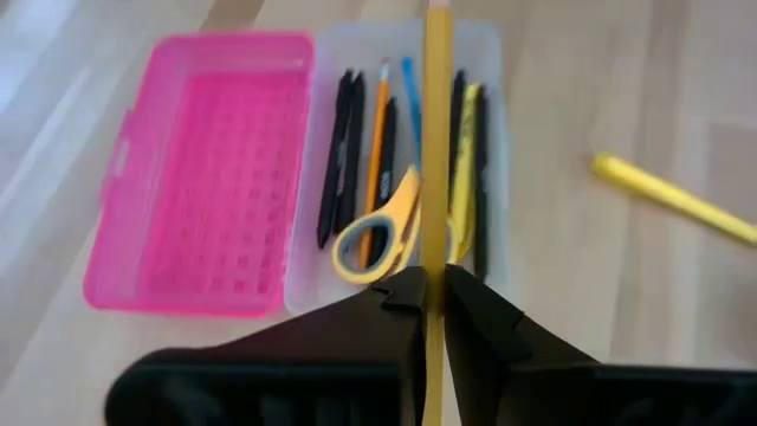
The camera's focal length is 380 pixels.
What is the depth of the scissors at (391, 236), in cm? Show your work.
Actual size ~ 3.9 cm
Edges: (369, 213), (411, 256)
Size in the image = sqrt((411 - 369)**2 + (256 - 213)**2) = 60 px
Distance from the camera = focal length * actual size / size in the image = 380 * 3.9 / 60 = 24.7 cm
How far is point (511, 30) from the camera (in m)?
0.32
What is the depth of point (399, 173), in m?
0.28
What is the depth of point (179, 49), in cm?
30.7
